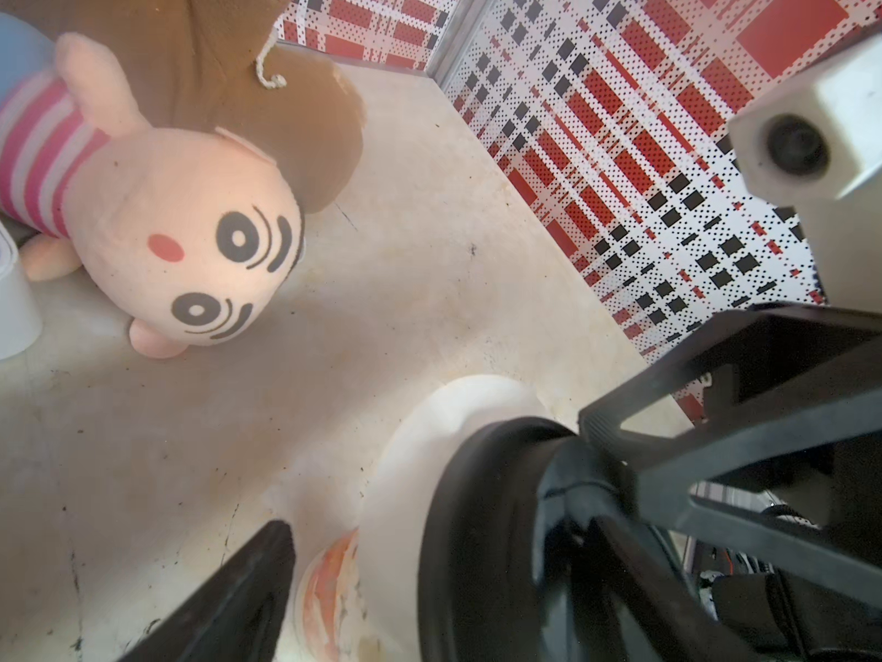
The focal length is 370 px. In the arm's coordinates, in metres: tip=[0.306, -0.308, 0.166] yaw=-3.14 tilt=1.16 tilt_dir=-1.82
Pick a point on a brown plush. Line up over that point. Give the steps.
Brown plush: pixel (186, 47)
Where the gripper would land: (436, 537)
Gap right in the image: about -0.138 m
Gap up in the image: about 0.237 m
Image right, in the arm's axes = (cos(yaw), sin(yaw)) = (cos(-3.14), sin(-3.14)) = (-1.000, -0.002)
Image up, in the arm's axes = (-sin(yaw), cos(yaw)) = (0.002, -1.000)
Move = gap right * image right + gap up * image up = -0.138 * (-1.000, -0.002) + 0.237 * (0.002, -1.000) = (0.138, -0.237) m
Target = tip + move = (0.306, -0.308) + (0.138, -0.237) = (0.444, -0.545) m
Distance to move = sqrt(0.138^2 + (-0.237)^2) = 0.274 m
Lined up before moving (within 0.02 m)? 0.274 >= 0.02, so no
